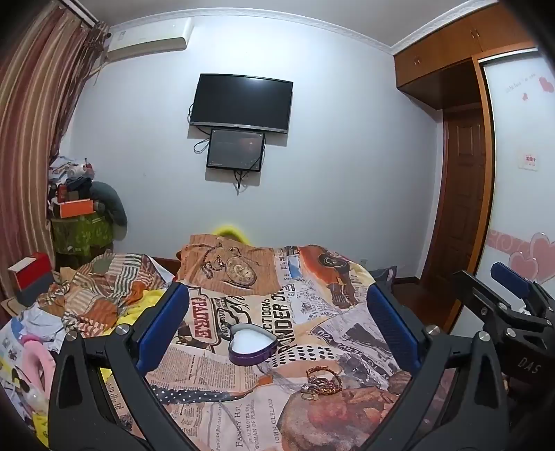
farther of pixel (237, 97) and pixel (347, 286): pixel (237, 97)
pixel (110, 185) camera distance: 136 cm
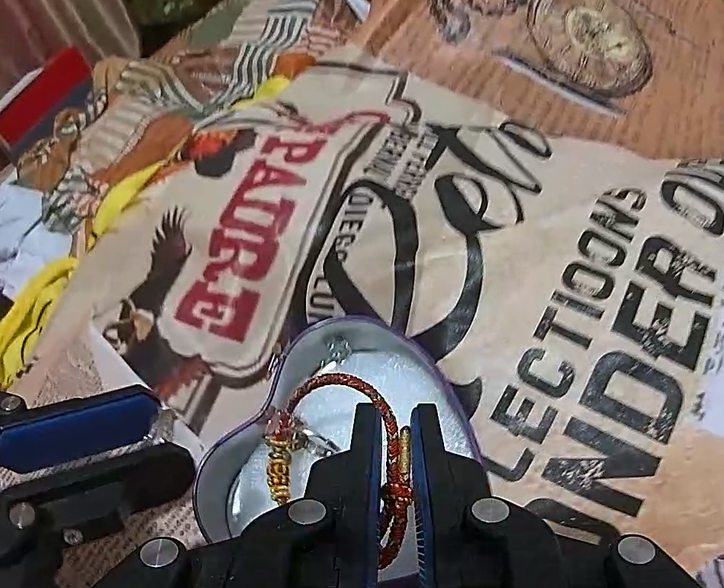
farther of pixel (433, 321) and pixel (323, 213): pixel (323, 213)
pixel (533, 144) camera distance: 28 cm
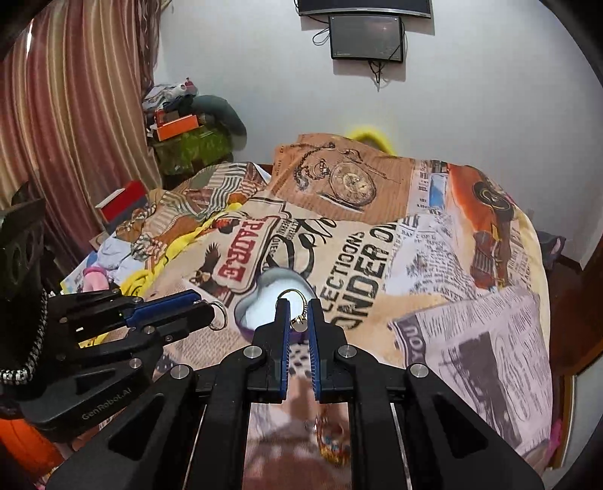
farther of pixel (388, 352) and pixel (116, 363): pixel (388, 352)
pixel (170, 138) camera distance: 127 cm
